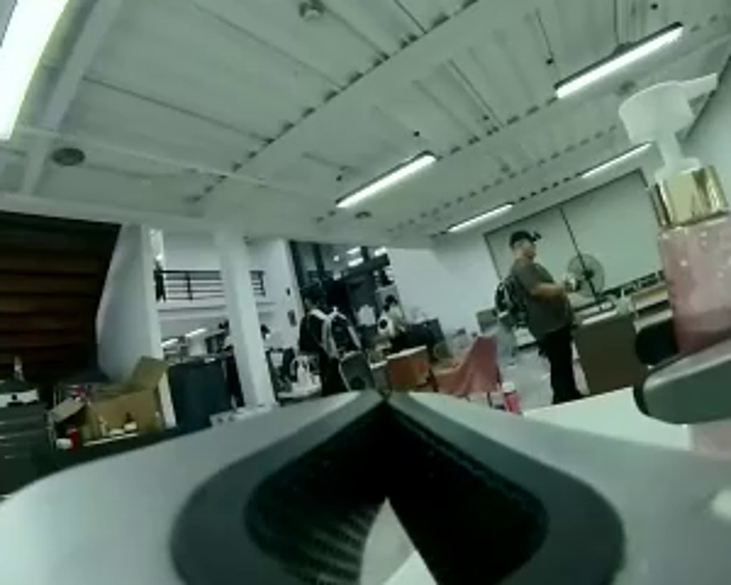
Operator: Give me the range from the camera to the spot at pixel 303,379. Measure in m.
Robot: Around 4.1 m.
Operator: Give me the range from the camera to the spot at pixel 525,101. Measure in m.
Robot: Around 3.0 m.
Operator: Give me the range from the camera to the spot at pixel 354,193. Measure in m.
Robot: Around 3.5 m.
